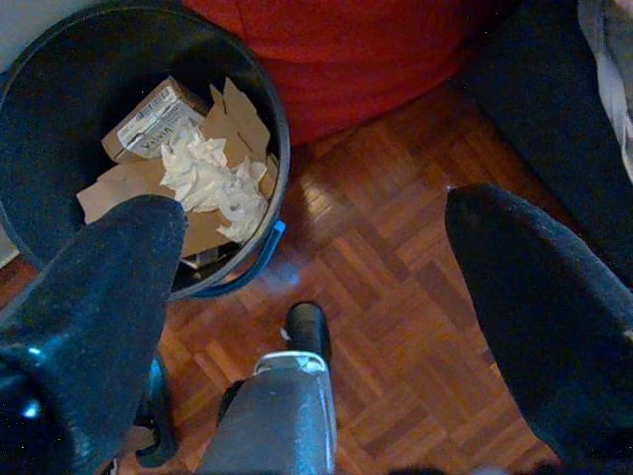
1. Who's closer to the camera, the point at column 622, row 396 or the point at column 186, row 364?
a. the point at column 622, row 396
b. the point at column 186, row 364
a.
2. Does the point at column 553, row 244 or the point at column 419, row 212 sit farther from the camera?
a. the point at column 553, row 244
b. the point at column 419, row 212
b.
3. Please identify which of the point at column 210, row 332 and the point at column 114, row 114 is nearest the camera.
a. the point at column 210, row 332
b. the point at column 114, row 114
b.
